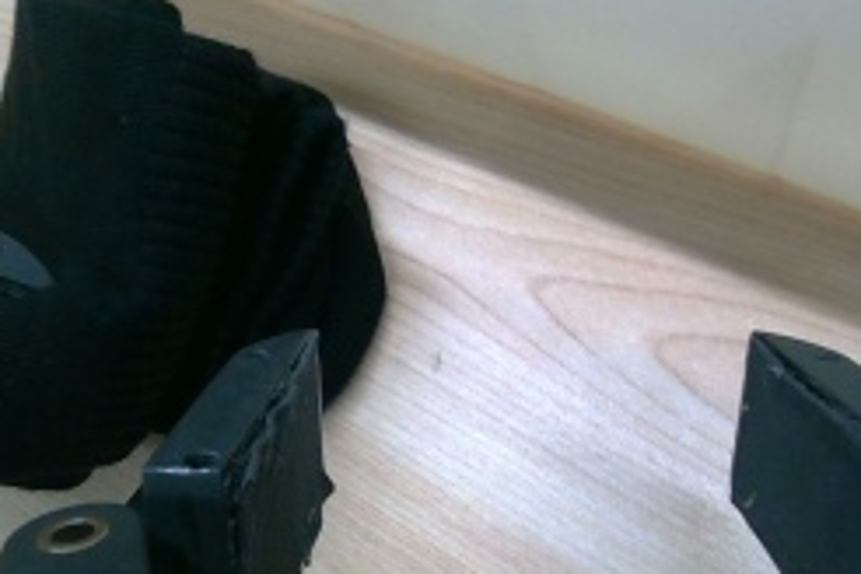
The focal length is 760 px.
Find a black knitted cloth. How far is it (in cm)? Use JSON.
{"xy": [145, 267], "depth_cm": 12.8}
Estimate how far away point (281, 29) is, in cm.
21.0
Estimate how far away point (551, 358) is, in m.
0.157
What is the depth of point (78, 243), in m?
0.128
